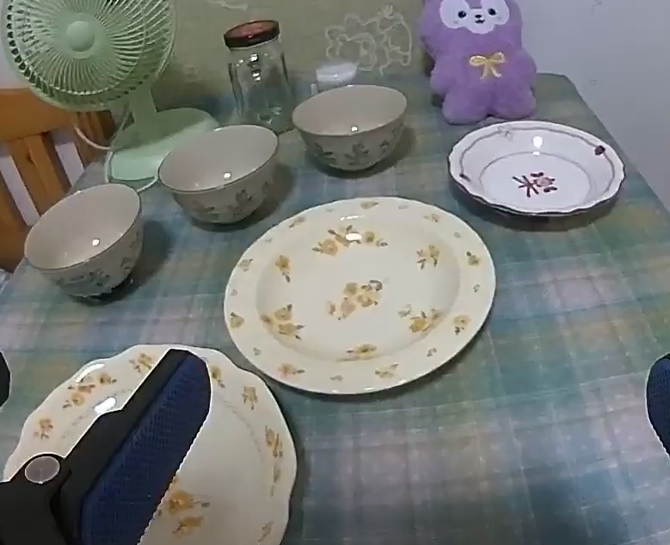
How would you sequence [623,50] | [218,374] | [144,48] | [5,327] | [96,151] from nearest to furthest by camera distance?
[218,374]
[5,327]
[144,48]
[623,50]
[96,151]

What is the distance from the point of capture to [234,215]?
1.661ft

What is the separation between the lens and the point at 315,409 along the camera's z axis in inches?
14.13

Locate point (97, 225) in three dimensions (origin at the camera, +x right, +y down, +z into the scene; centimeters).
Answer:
(-23.9, -4.0, 49.3)

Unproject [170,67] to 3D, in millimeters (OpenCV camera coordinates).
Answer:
(-265, -305, 754)

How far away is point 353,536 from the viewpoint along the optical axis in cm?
28.6

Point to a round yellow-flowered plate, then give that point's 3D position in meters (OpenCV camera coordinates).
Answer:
(360,295), at (0.020, 0.019, 0.426)

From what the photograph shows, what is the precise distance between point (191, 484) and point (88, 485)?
272 mm

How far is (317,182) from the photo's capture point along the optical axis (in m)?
0.57

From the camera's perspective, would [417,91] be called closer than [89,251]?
No

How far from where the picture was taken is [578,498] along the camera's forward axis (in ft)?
0.89

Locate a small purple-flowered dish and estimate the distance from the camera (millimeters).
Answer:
(538, 174), 510 millimeters

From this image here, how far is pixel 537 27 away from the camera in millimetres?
674

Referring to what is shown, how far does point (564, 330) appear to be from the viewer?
0.37 m

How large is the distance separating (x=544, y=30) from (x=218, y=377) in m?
0.66

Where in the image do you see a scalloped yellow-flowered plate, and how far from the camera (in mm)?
(235,485), 312 mm

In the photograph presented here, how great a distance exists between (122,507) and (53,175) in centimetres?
93.8

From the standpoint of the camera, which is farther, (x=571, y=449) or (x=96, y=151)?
(x=96, y=151)

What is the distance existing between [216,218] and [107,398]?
0.684 ft

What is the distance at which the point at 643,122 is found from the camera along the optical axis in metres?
0.76
